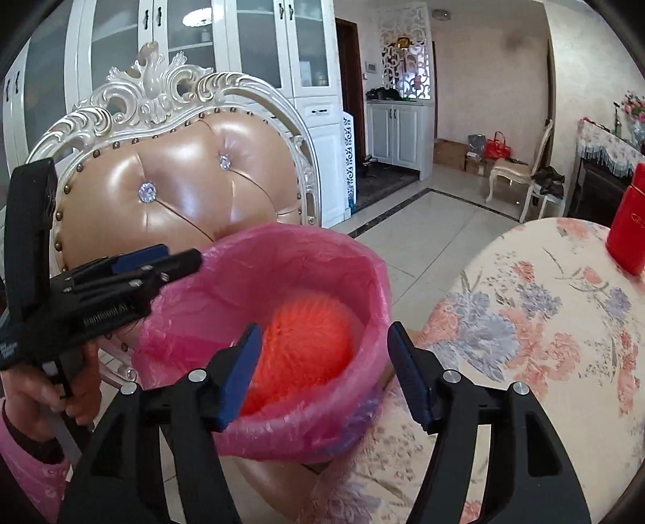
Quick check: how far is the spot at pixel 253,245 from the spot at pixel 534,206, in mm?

About 2647 millimetres

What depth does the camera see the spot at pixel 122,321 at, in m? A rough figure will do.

About 0.10 metres

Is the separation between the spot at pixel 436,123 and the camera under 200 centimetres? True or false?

False

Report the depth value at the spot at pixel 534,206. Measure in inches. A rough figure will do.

About 69 inches

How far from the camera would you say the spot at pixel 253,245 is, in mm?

About 296 millimetres

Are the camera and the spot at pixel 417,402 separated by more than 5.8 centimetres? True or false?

True

